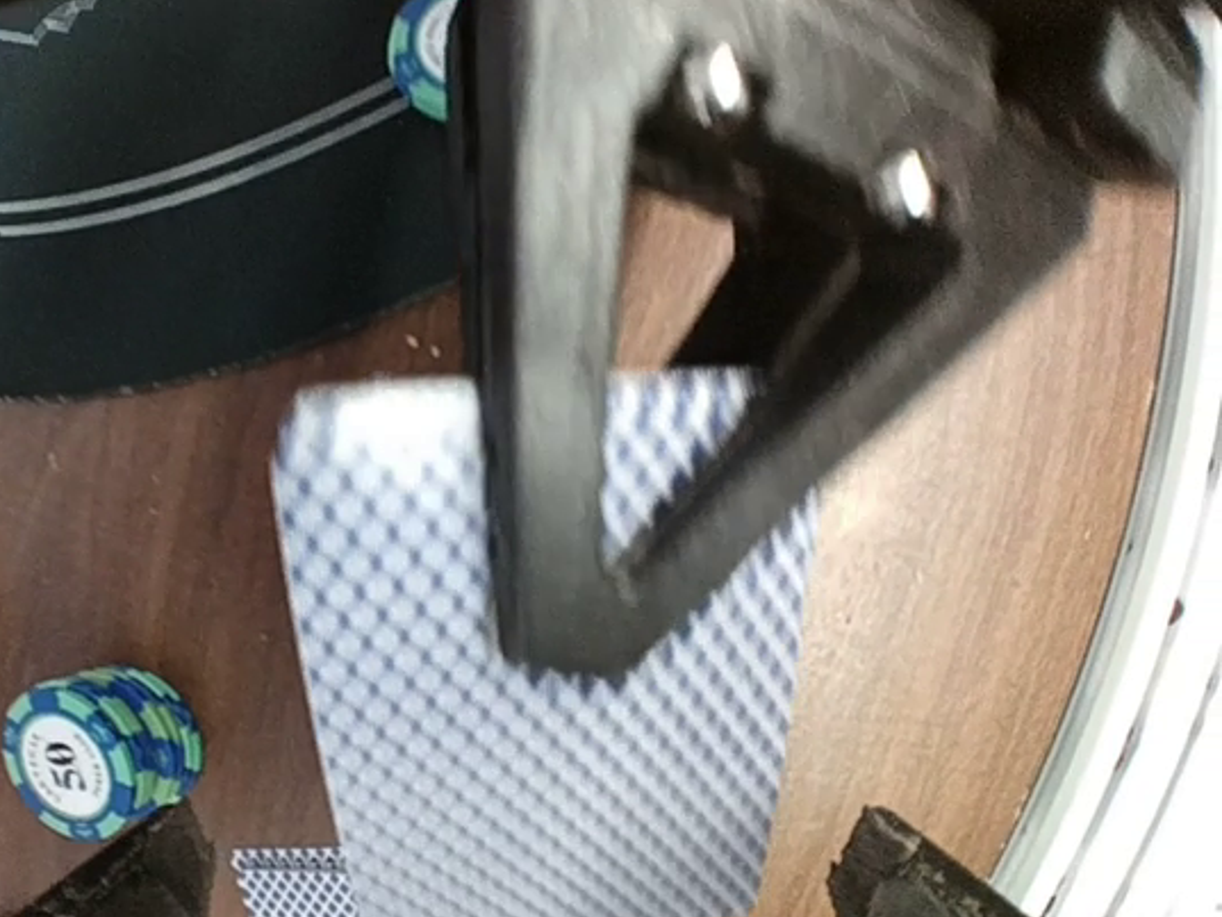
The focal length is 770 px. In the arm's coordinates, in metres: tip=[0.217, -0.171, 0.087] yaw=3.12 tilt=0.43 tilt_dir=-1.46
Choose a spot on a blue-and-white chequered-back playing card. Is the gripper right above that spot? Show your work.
Blue-and-white chequered-back playing card: at (522, 808)
Going straight down, the gripper lands at: (523, 858)
Gap right in the picture ≈ 0.000 m
Gap up in the picture ≈ 0.009 m
Picture right, in the arm's axes = (cos(yaw), sin(yaw)) = (cos(3.12), sin(3.12)) = (-1.000, 0.022)
Picture up, in the arm's axes = (-sin(yaw), cos(yaw)) = (-0.022, -1.000)
Move = gap right · picture right + gap up · picture up = 0.000 · (-1.000, 0.022) + 0.009 · (-0.022, -1.000) = (0.000, -0.009) m
Goal = tip + move = (0.217, -0.171) + (0.000, -0.009) = (0.217, -0.180) m
Distance to move = √(0.000² + (-0.009)²) = 0.009 m
Lined up (within 0.02 m)? 0.009 < 0.02, so yes
